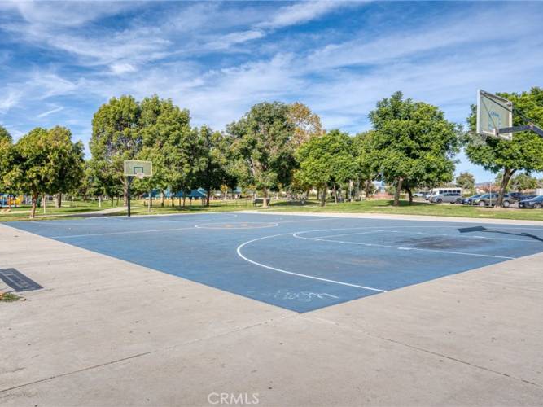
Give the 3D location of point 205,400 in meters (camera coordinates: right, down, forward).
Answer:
(-0.63, 1.88, 3.89)

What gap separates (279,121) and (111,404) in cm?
5634

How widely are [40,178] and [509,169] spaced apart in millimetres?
42288

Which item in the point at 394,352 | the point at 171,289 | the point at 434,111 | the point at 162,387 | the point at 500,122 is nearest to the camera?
the point at 162,387

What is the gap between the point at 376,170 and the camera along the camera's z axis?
46254 millimetres

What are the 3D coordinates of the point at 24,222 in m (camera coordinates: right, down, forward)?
(-17.93, 1.39, 29.73)

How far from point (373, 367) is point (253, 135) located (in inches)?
2150

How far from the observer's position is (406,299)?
757 cm

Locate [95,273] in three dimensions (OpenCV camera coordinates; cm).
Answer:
(-440, 176, 1023)

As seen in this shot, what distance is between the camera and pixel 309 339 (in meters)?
5.45

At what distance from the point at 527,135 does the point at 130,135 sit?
48308mm

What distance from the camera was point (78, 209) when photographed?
53.4 metres

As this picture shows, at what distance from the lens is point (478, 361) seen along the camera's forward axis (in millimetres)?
4746

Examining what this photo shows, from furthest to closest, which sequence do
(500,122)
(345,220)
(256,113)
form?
(256,113) > (345,220) > (500,122)

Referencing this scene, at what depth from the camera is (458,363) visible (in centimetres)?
468

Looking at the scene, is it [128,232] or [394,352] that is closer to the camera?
[394,352]

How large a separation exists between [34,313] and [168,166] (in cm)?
4595

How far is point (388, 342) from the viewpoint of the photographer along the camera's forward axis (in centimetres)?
534

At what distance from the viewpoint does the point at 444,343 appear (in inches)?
208

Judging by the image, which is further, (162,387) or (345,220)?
(345,220)

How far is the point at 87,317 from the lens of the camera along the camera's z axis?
6.59 m

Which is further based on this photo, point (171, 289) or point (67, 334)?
point (171, 289)

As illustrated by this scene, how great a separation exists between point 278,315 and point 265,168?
53.4m
